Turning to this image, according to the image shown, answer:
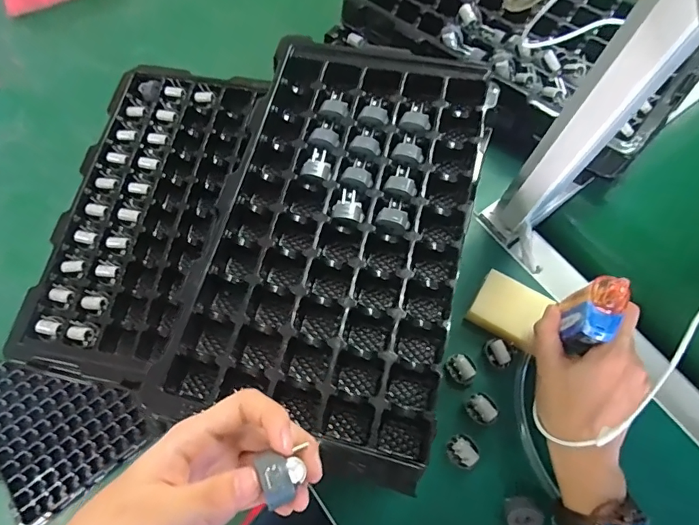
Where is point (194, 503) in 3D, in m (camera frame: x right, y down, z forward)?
(-0.074, 0.114, 0.208)

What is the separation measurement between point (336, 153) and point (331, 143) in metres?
0.013

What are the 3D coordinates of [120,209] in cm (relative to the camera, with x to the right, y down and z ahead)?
(-24.3, -5.6, 45.9)

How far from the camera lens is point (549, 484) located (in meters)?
0.376

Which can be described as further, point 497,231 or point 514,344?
point 497,231

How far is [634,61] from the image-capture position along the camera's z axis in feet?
0.922

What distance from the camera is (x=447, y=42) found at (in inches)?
19.70

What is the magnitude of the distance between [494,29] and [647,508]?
49.5 cm

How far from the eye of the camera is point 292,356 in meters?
0.319

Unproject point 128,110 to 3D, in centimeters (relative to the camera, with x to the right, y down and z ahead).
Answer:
(-25.8, -17.8, 50.6)

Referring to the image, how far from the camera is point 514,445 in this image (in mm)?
399

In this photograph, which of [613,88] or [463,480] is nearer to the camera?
[613,88]

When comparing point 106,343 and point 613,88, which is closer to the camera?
point 613,88

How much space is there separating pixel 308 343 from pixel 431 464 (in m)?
0.173

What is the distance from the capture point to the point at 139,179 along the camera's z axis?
47.4 centimetres

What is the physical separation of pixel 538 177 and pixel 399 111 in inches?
5.30

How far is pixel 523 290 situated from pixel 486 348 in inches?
2.53

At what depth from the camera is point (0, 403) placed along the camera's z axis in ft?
3.609

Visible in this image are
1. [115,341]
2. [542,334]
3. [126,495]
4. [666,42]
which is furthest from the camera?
[115,341]

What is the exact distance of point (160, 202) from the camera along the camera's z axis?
465 mm

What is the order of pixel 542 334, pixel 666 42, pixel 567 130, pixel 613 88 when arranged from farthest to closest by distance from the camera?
pixel 542 334
pixel 567 130
pixel 613 88
pixel 666 42

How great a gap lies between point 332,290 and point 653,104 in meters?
0.369

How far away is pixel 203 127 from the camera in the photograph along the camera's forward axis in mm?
505
